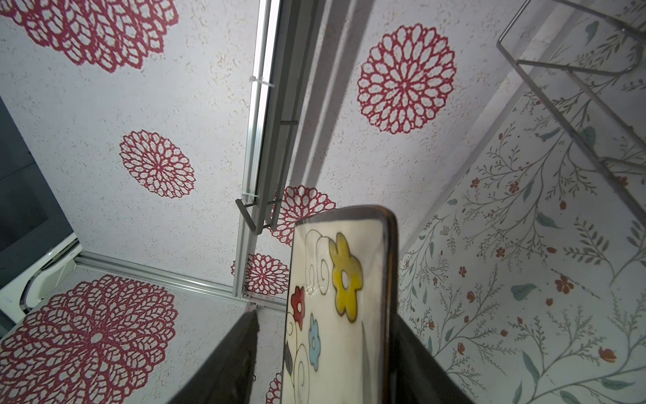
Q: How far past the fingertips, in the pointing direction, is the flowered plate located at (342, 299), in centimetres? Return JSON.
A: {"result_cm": 3.0}
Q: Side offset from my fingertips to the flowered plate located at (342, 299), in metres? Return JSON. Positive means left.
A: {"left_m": -0.014}
